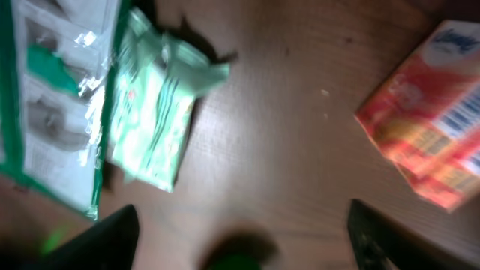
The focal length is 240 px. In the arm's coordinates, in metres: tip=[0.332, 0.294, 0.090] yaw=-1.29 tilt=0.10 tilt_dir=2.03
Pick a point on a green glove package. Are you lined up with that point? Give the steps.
Green glove package: pixel (169, 75)
Spot straight below the gripper: (251, 123)
Offset right in the image ≈ -0.047 m
Offset up in the image ≈ 0.042 m
Image right, in the arm's axes = (cos(yaw), sin(yaw)) = (cos(-1.29), sin(-1.29)) = (0.277, -0.961)
Image up, in the arm's axes = (-sin(yaw), cos(yaw)) = (0.961, 0.277)
Move = offset right * image right + offset up * image up = -0.047 * (0.277, -0.961) + 0.042 * (0.961, 0.277) = (0.027, 0.057) m
Target = tip + move = (0.332, 0.294) + (0.027, 0.057) = (0.359, 0.351) m
Length of the move = sqrt(0.027^2 + 0.057^2) = 0.063 m
Lined up (within 0.02 m)? 0.063 >= 0.02, so no
